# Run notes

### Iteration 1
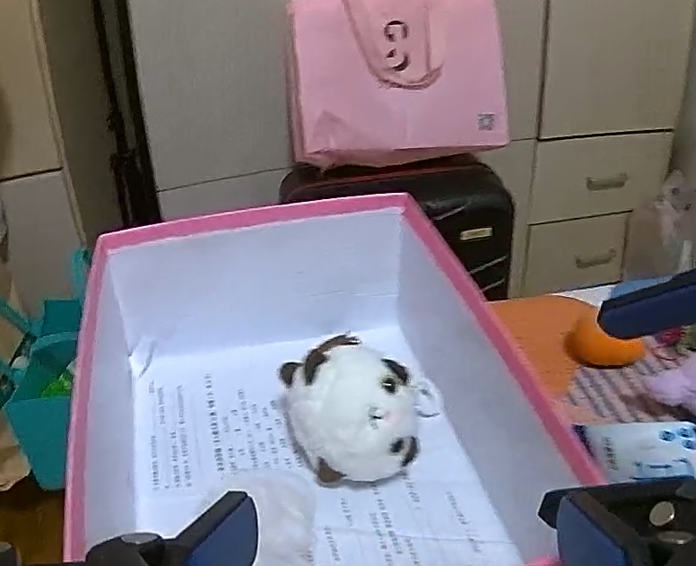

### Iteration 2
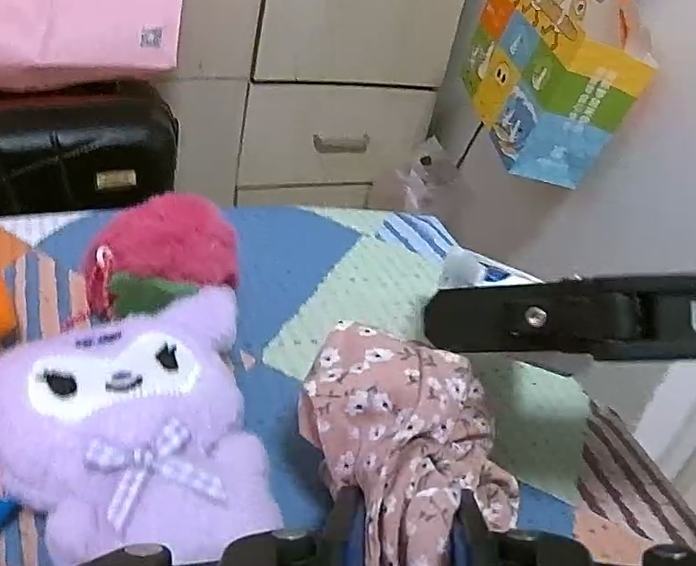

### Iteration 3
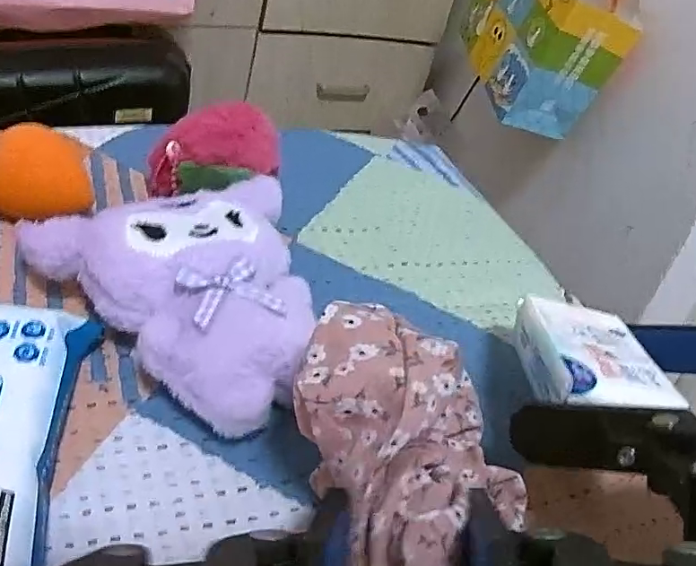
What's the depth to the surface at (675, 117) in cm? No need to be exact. Approximately 71 centimeters.
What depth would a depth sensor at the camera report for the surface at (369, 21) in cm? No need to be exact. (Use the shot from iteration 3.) Approximately 111 centimeters.
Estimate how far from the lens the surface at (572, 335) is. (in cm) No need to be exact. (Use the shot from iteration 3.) Approximately 22 centimeters.
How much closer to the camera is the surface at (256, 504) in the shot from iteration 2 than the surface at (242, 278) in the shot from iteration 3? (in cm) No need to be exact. 6 centimeters.
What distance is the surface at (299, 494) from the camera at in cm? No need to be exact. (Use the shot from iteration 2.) Approximately 20 centimeters.
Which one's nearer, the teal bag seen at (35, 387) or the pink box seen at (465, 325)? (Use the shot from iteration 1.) The pink box.
